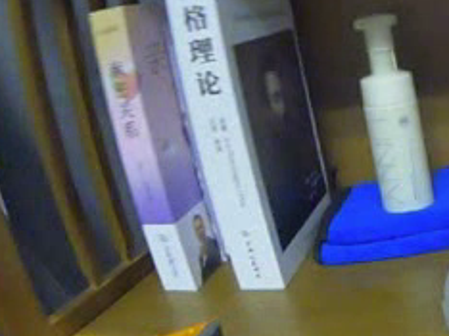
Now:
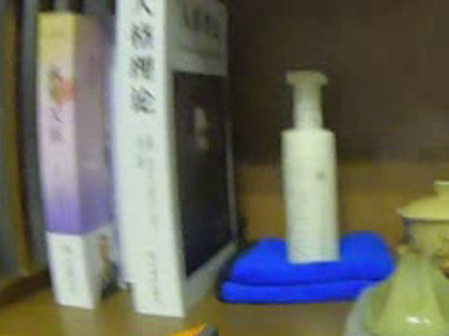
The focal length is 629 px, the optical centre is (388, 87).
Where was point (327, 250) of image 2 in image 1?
[420, 196]
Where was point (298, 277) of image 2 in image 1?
[394, 230]
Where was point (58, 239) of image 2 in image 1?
[152, 229]
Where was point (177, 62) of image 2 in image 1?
[236, 35]
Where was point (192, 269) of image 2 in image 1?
[288, 238]
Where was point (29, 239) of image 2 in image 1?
[127, 229]
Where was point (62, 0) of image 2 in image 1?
out of view
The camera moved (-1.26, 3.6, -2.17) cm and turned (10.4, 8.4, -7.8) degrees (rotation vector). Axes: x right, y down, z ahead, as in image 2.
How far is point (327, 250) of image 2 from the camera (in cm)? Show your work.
In image 1: (420, 196)
Lens distortion: too large to triangulate
Depth by eye: about 48.7 cm
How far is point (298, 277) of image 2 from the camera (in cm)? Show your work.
In image 1: (394, 230)
Lens distortion: too large to triangulate
Depth by eye: about 43.5 cm
